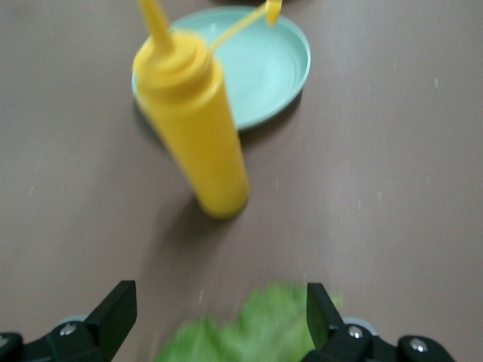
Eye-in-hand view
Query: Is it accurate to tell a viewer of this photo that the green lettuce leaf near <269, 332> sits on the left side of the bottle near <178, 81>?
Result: no
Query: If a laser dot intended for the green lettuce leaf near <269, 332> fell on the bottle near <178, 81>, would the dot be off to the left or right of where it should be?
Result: left
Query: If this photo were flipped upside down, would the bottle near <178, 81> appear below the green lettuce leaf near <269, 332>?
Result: yes
